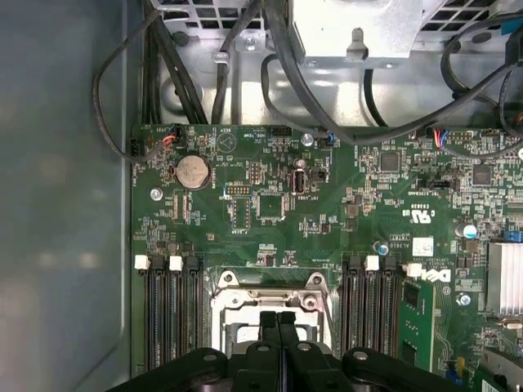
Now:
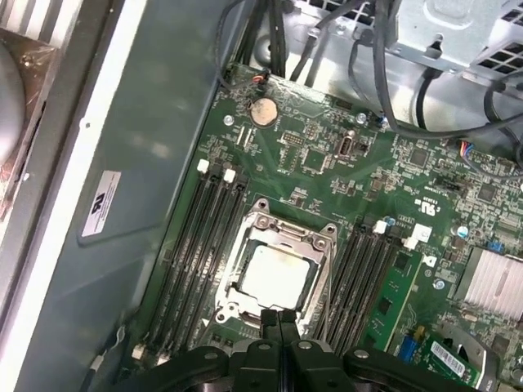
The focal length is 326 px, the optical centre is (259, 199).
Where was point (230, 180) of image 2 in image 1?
[179, 268]
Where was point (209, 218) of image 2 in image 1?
[174, 315]
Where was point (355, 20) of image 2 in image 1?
[262, 29]
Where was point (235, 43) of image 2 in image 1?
[137, 100]
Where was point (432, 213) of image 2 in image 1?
[427, 220]
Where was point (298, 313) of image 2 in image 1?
hidden
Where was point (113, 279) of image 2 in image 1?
out of view
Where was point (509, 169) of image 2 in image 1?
[498, 139]
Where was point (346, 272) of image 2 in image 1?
[352, 321]
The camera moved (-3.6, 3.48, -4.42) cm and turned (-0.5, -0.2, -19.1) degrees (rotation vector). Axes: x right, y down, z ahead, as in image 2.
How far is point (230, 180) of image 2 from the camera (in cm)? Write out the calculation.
Match in image 1: (179, 268)
Lens distortion: small
Without the rotation = (179, 268) rotated by (0.5, 0.2, 19.1) degrees = (163, 235)
Shift in x = 163 - 230 = -67 px
Pixels from centre = 163 - 259 = -96 px
Depth = (focal length * move right - pixels from centre * move ahead) / shift = (326 * (-3.6) - (-96) * (-4.42)) / (-67) = (-1173.6 - 424.32) / (-67) = -1597.92 / (-67) = 23.8 cm
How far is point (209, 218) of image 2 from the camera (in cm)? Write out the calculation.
Match in image 1: (174, 315)
Lens distortion: small
Without the rotation = (174, 315) rotated by (0.5, 0.2, 19.1) degrees = (143, 278)
Shift in x = 143 - 209 = -66 px
Pixels from centre = 143 - 259 = -116 px
Depth = (focal length * move right - pixels from centre * move ahead) / shift = (326 * (-3.6) - (-116) * (-4.42)) / (-66) = (-1173.6 - 512.72) / (-66) = -1686.32 / (-66) = 25.6 cm
